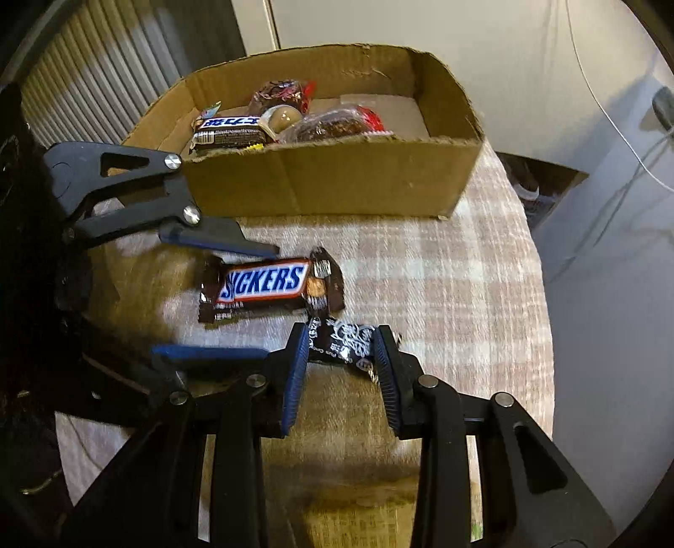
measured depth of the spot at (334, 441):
0.107 metres
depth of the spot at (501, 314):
0.126 metres
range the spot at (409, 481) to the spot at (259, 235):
0.168 metres
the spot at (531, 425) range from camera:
0.048 metres
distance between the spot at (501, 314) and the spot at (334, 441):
0.114 metres
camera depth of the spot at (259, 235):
0.161 metres
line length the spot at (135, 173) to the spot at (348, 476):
0.173 metres
